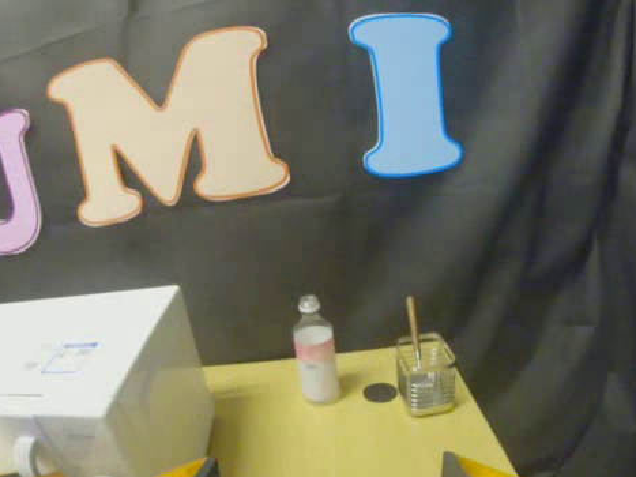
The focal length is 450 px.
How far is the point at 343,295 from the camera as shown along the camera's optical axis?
750mm

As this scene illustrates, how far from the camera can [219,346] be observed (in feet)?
2.534

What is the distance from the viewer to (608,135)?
2.085 ft

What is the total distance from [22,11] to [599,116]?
1.060 meters

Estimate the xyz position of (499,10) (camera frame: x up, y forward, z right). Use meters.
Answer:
(0.438, 0.586, 0.290)

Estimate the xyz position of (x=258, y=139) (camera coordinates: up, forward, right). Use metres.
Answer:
(0.173, 0.654, -0.091)

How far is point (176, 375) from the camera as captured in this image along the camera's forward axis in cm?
50.8

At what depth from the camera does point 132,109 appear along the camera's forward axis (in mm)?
626

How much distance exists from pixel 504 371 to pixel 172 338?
671 millimetres

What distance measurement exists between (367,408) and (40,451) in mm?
478

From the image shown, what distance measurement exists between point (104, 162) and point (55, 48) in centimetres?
26.8

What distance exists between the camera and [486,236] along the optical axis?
0.710m

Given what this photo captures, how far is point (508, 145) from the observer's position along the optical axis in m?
0.658

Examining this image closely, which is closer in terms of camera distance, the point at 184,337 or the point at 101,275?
the point at 184,337

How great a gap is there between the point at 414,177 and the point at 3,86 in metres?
0.765

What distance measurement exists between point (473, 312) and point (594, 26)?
2.156ft

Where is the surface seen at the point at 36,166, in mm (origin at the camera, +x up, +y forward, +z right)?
(160, 656, -500)

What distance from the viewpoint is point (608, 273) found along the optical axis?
71.8cm

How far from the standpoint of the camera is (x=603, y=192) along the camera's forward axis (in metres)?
0.682

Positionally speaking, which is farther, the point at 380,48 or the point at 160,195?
the point at 160,195

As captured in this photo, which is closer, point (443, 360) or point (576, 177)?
point (443, 360)
